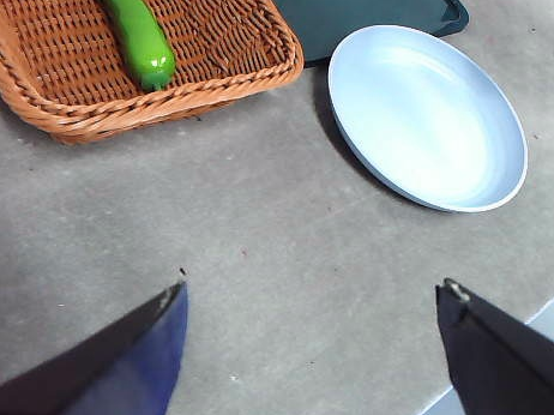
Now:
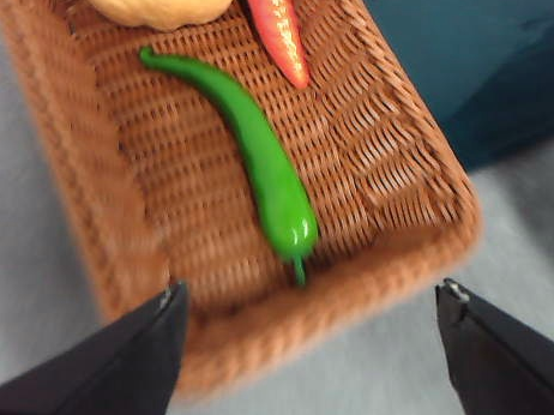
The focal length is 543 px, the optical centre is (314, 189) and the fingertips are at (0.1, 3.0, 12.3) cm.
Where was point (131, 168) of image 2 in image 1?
[8, 17]
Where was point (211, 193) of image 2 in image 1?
[80, 43]
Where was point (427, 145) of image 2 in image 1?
[262, 10]
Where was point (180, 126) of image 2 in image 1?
out of view
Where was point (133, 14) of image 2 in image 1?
out of view
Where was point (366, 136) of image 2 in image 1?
[215, 13]
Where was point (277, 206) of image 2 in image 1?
[139, 40]
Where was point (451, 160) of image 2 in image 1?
[281, 20]
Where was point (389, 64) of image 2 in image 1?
out of view
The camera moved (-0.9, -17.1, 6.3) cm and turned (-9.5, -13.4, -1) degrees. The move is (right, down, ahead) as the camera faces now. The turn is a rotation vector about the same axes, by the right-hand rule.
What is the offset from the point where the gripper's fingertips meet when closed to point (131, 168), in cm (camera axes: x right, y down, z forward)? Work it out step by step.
Same point in image 1: (8, 17)
Lens distortion: small
With the camera's turn undone = (8, 17) rotated by (9.5, 13.4, 1) degrees = (148, -70)
Shift in y = -70 - 168 = -238 px
Pixels from centre = -70 - 189 = -259 px
Depth = (focal length * move down - pixels from centre * move ahead) / shift = (543 * (-17.1) - (-259) * 6.3) / (-238) = (-9285.3 - (-1631.7)) / (-238) = -7653.6 / (-238) = 32.2 cm
Right of the camera = (x - centre x) * depth / focal length = (131 - 314) * 32.2 / 543 = -10.9 cm
Down from the camera = (y - centre y) * depth / focal length = (168 - 189) * 32.2 / 543 = -1.2 cm
Offset = (right, down, depth) - fingertips = (-10.9, -1.2, 32.2) - (0.1, 3.0, 12.3) = (-11.0, -4.2, 19.9) cm
Between the fingers? no
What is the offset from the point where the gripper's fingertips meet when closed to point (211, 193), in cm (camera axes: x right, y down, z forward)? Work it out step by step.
Same point in image 1: (80, 43)
Lens distortion: small
With the camera's turn undone = (80, 43) rotated by (9.5, 13.4, 1) degrees = (213, -48)
Shift in y = -48 - 193 = -241 px
Pixels from centre = -48 - 189 = -237 px
Depth = (focal length * move down - pixels from centre * move ahead) / shift = (543 * (-17.1) - (-237) * 6.3) / (-241) = (-9285.3 - (-1493.1)) / (-241) = -7792.2 / (-241) = 32.3 cm
Right of the camera = (x - centre x) * depth / focal length = (211 - 314) * 32.3 / 543 = -6.1 cm
Down from the camera = (y - centre y) * depth / focal length = (193 - 189) * 32.3 / 543 = 0.2 cm
Offset = (right, down, depth) - fingertips = (-6.1, 0.2, 32.3) - (0.1, 3.0, 12.3) = (-6.2, -2.8, 20.0) cm
Between the fingers? no
